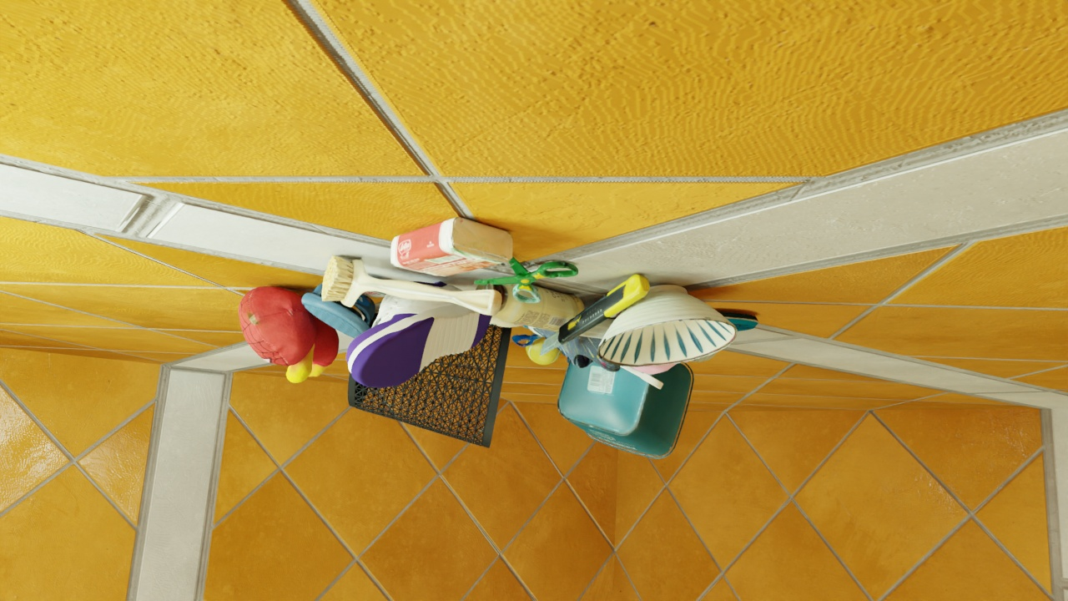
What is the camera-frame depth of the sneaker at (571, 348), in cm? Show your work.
Opposite edges: (527, 327), (607, 328)
Actual span parallel to the image plane ≈ 11.8 cm
Span in the image = sqrt((607 - 527)^2 + (328 - 327)^2) = 80 px
Focal length ≈ 770 px
Depth = focal length * actual span / span in the image = 770 * 11.8 / 80 = 113.6 cm
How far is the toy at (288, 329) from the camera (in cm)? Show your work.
Opposite edges: (247, 292), (324, 369)
Actual span parallel to the image plane ≈ 16.5 cm
Span in the image = sqrt((324 - 247)^2 + (369 - 292)^2) = 109 px
Depth = focal length * actual span / span in the image = 770 * 16.5 / 109 = 116.6 cm
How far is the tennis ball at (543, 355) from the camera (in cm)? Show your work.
Opposite edges: (534, 340), (553, 363)
Actual span parallel to the image plane ≈ 5.4 cm
Span in the image = sqrt((553 - 534)^2 + (363 - 340)^2) = 30 px
Depth = focal length * actual span / span in the image = 770 * 5.4 / 30 = 138.6 cm
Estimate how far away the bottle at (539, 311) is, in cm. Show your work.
Opposite edges: (502, 303), (583, 309)
Actual span parallel to the image plane ≈ 10.8 cm
Span in the image = sqrt((583 - 502)^2 + (309 - 303)^2) = 81 px
Depth = focal length * actual span / span in the image = 770 * 10.8 / 81 = 102.7 cm
